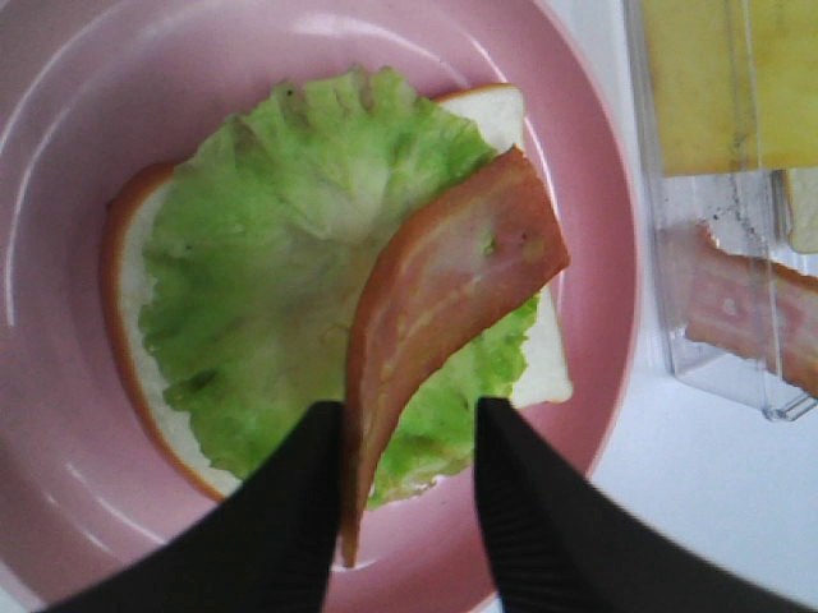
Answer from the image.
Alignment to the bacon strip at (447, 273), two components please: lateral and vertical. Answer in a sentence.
To line the gripper up with the bacon strip at (447, 273), it should move 12mm to the right and 14mm up.
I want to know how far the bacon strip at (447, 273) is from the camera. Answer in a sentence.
The distance from the camera to the bacon strip at (447, 273) comes out to 167mm.
